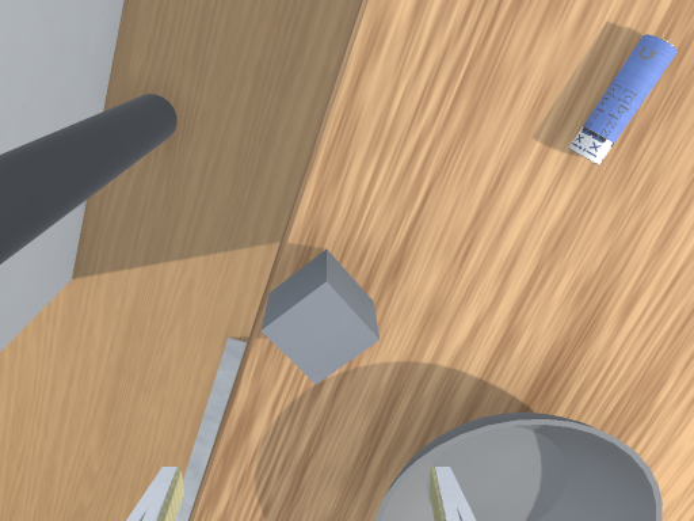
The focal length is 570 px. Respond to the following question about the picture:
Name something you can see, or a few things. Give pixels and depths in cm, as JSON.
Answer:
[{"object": "battery", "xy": [624, 98], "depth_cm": 22.3}, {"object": "cube", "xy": [320, 318], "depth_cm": 23.3}, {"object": "bowl", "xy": [530, 474], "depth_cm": 30.9}]

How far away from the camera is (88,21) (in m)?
0.887

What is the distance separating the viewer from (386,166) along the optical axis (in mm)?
245

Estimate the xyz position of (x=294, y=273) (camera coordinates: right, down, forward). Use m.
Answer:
(-0.024, 0.006, 0.263)

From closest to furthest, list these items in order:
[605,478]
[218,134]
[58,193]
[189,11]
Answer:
[605,478], [58,193], [189,11], [218,134]

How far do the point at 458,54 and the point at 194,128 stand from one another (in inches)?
37.41

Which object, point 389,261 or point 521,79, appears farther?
point 389,261

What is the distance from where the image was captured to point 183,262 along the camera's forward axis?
1.207 metres

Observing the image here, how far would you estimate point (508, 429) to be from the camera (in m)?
0.296

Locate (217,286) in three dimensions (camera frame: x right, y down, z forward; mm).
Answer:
(-279, 57, 1232)

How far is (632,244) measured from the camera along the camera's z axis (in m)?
0.262

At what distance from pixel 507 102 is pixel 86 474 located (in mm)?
1507

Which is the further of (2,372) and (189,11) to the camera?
(2,372)

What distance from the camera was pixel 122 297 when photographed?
4.053 ft

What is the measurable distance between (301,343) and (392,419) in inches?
3.45

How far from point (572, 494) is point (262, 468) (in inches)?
6.66

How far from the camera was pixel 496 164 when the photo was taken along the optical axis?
0.807 ft

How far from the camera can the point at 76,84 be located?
91.8 centimetres
